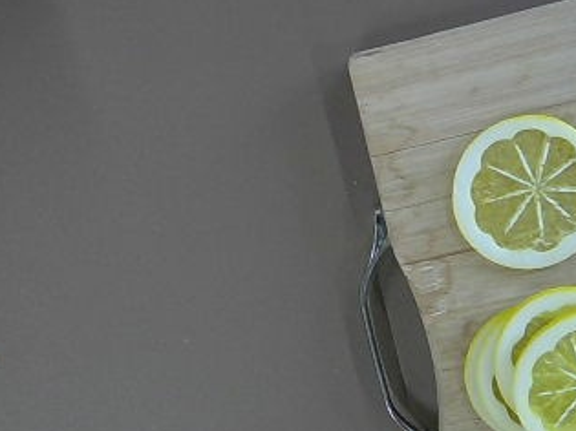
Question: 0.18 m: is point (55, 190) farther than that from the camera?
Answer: Yes.

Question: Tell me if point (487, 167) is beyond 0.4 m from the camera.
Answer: No.

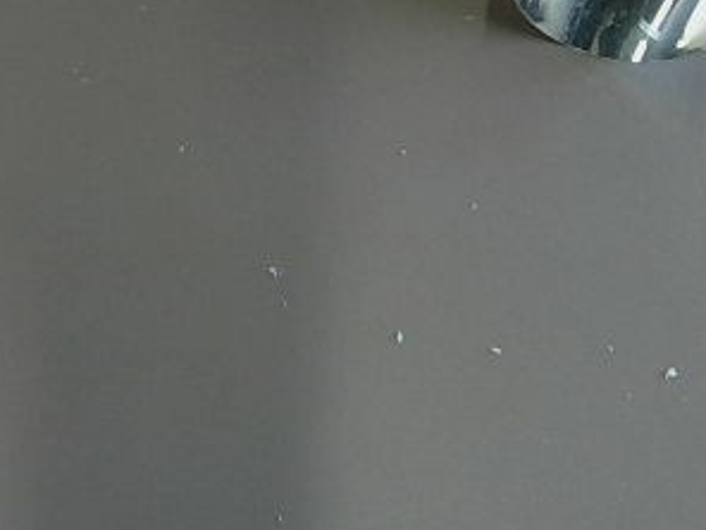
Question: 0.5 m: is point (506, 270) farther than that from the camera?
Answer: No.

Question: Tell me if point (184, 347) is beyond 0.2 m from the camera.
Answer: Yes.

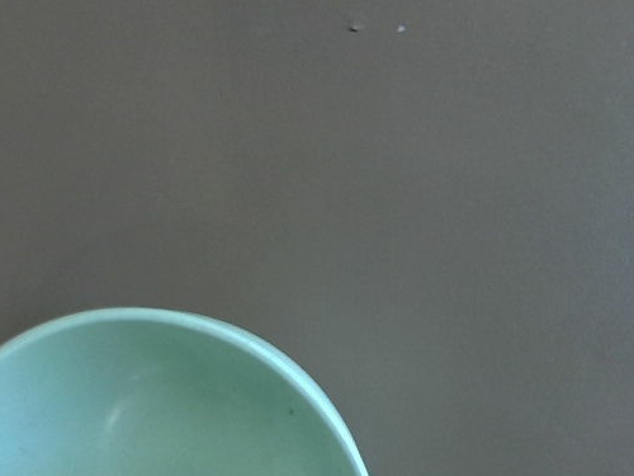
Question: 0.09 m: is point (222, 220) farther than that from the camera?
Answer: Yes.

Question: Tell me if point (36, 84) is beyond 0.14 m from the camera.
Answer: Yes.

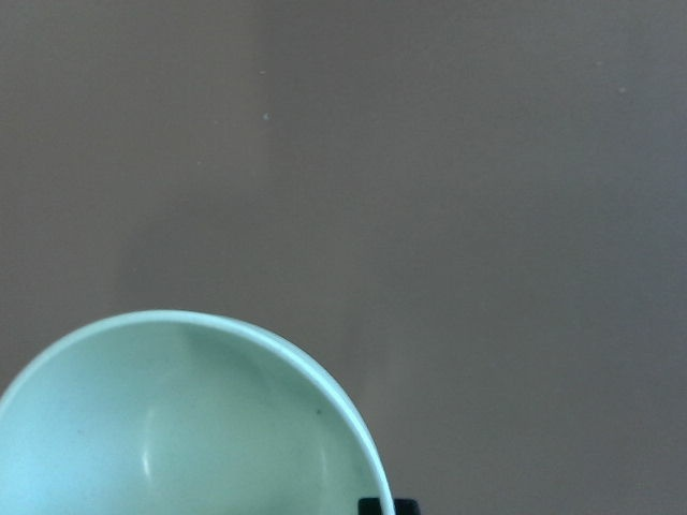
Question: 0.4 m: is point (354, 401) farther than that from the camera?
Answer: No.

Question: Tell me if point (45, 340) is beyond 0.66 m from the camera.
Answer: No.

